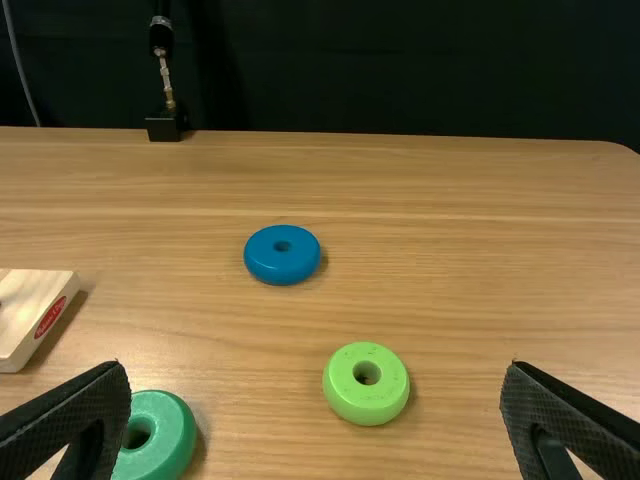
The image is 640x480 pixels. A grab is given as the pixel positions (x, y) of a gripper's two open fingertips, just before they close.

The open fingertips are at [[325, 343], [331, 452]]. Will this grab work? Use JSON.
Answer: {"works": false, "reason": "slips"}

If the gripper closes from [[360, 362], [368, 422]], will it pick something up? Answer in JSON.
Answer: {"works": false, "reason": "too_narrow"}

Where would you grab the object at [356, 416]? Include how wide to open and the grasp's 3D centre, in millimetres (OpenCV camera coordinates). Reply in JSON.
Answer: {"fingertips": [[307, 376], [423, 404]], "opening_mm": 75, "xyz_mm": [32, 94, 246]}

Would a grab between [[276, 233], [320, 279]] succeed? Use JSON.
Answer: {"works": true}

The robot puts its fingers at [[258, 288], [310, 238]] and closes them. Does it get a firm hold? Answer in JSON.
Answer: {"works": true}

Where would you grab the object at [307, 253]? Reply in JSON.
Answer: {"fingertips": [[233, 261], [330, 257]]}

